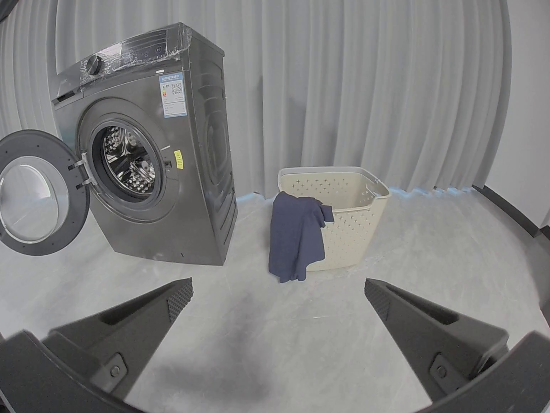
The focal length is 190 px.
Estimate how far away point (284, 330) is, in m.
0.508
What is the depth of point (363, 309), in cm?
54.5
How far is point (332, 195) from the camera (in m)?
0.811
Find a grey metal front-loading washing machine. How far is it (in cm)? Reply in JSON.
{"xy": [141, 108], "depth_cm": 42.0}
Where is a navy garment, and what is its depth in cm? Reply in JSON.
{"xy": [298, 219], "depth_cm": 51.2}
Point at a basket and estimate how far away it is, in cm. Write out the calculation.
Position in the image: (357, 198)
Edges: (333, 166), (336, 268)
Size in pixels = sqrt((336 - 333)**2 + (268 - 166)**2) = 102 px
Actual size ~ 42.0 cm
Depth = focal length * actual size / size in pixels = 190 * 42.0 / 102 = 78.2 cm
